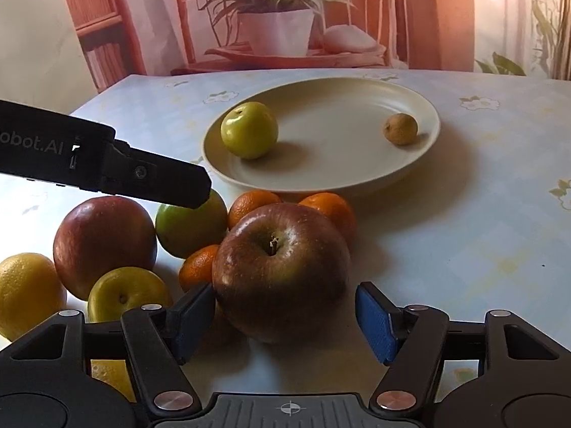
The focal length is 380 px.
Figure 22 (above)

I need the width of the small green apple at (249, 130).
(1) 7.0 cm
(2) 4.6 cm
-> 2
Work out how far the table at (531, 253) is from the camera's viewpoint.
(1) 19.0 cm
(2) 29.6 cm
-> 1
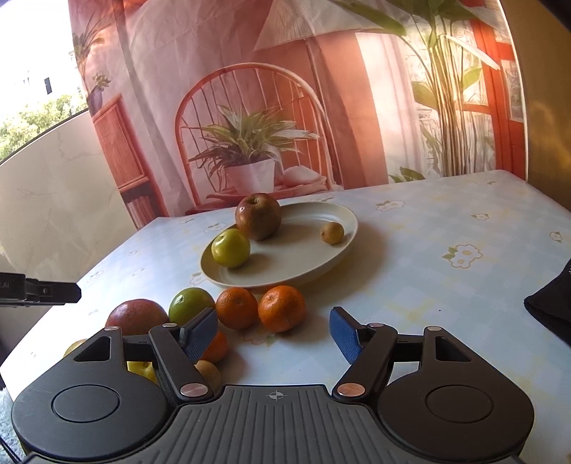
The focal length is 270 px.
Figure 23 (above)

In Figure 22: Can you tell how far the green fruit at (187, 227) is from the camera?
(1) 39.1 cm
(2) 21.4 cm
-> 2
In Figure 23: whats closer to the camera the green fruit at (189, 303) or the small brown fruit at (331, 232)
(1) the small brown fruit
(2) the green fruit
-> 2
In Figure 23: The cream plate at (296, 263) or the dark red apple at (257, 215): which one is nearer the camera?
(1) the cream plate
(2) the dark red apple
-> 1
